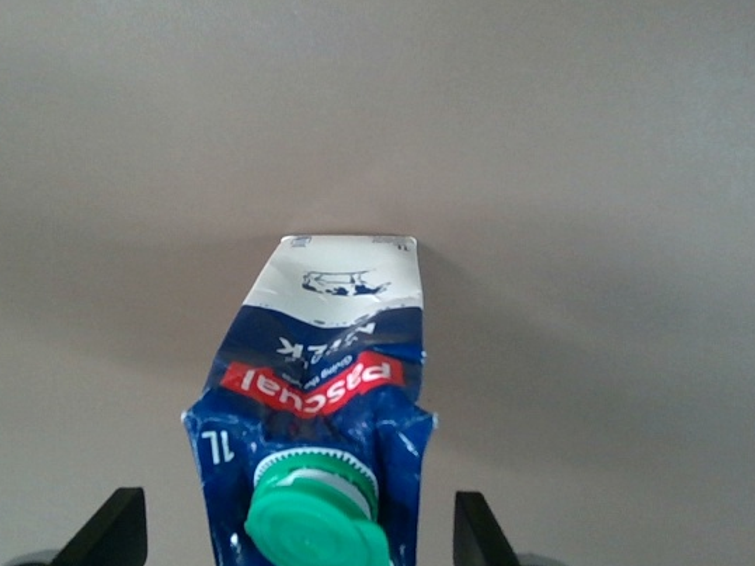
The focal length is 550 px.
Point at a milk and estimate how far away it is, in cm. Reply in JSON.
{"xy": [320, 445], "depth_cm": 12.9}
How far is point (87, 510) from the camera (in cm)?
38.7
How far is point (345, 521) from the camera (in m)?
0.121
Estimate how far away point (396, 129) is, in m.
0.279
